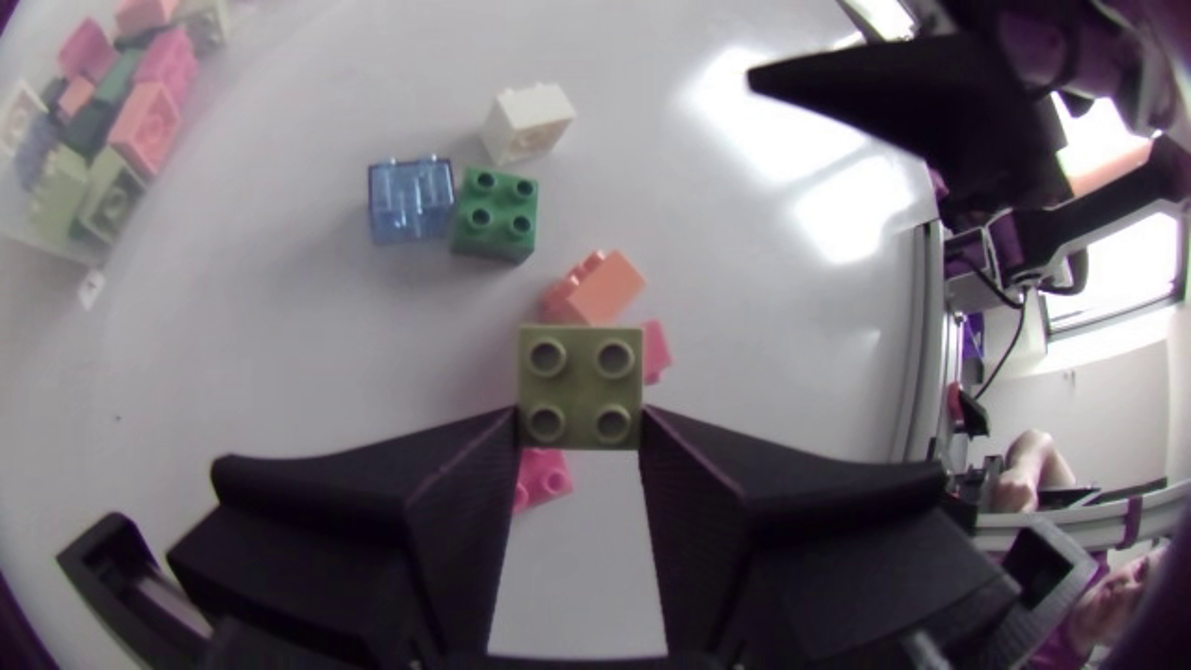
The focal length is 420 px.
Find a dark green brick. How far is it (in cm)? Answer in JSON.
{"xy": [495, 213], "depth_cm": 15.7}
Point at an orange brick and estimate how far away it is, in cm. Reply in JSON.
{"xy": [596, 289], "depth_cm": 15.6}
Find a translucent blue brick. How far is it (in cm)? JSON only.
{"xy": [412, 196], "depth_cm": 13.8}
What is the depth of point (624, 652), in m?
0.155
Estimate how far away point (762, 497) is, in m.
0.042
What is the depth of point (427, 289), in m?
0.161
